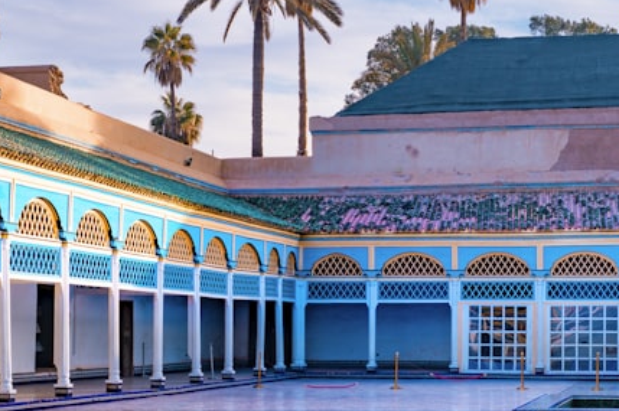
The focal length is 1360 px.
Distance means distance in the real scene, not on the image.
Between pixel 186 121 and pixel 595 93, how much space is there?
2483cm

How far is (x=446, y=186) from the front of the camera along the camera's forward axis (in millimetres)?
34861

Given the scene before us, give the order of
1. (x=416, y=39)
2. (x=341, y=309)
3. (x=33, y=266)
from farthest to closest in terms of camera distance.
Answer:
(x=416, y=39), (x=341, y=309), (x=33, y=266)

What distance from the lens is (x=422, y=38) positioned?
53.6 meters

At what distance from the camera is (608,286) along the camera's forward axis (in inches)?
1198

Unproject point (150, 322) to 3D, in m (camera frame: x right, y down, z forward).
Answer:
(-3.62, 2.67, 31.17)

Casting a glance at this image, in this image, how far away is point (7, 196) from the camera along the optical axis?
20177 millimetres

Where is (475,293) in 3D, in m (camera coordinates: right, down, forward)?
(3.87, 2.05, 31.40)

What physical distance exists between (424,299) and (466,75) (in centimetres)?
950

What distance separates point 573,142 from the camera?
35447 millimetres

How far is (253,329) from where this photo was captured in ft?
117

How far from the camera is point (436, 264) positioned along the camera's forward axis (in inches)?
1248

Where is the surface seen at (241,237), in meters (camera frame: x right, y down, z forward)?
(-1.44, 0.68, 29.06)

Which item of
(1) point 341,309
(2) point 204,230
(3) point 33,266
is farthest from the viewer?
(1) point 341,309

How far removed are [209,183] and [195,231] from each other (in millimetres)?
9663

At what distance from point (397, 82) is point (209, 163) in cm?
636

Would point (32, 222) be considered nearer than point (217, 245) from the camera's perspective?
Yes

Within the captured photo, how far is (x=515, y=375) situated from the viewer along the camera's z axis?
3096 centimetres

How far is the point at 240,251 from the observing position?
2926 cm

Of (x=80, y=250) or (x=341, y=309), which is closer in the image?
(x=80, y=250)

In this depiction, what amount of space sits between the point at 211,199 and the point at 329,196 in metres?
6.42

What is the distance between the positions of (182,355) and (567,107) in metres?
12.1

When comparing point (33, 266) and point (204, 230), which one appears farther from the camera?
point (204, 230)
